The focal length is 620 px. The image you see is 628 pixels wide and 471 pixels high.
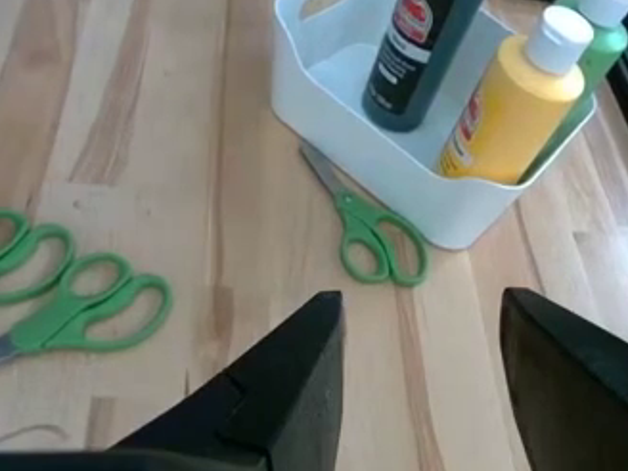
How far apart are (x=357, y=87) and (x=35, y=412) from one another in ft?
1.000

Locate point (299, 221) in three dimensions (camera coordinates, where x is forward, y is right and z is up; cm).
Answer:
(40.0, -0.8, 0.9)

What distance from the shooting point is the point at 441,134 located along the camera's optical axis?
461mm

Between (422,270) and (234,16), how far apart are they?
0.843 feet

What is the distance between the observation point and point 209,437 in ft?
0.203

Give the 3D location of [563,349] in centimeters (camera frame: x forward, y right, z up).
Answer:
(8.3, 3.4, -1.6)

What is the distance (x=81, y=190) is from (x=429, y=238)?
214 millimetres

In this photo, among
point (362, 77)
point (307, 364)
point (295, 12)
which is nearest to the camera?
point (307, 364)

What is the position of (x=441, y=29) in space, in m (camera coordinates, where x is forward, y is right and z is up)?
(0.378, 0.079, 0.127)

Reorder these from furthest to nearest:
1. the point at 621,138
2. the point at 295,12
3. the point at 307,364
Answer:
the point at 621,138, the point at 295,12, the point at 307,364

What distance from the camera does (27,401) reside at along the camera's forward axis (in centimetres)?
30.9

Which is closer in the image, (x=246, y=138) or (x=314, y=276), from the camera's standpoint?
(x=314, y=276)

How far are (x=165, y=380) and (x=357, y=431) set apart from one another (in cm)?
10.2

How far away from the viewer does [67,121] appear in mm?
405

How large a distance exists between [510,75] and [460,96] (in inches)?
6.74

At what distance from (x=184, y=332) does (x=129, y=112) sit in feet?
0.531

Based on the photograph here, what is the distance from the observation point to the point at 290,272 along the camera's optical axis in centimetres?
37.7

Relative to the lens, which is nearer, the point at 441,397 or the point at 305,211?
the point at 441,397

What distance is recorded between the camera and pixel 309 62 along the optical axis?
18.30 inches

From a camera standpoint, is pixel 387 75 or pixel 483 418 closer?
pixel 483 418

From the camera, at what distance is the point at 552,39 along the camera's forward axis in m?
0.288

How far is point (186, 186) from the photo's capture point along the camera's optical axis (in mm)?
397

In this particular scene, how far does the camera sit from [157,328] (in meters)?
0.341
